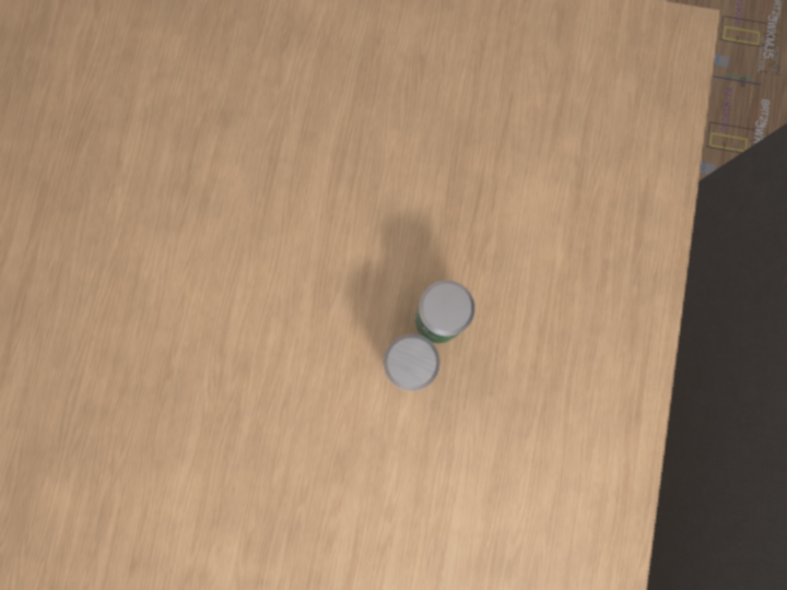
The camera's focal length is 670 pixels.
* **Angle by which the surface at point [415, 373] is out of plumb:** 90 degrees
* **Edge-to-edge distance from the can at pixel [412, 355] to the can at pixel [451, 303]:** 0.3 inches
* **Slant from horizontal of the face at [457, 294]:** 1 degree
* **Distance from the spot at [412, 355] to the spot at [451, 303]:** 2.4 inches
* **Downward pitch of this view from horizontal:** 83 degrees
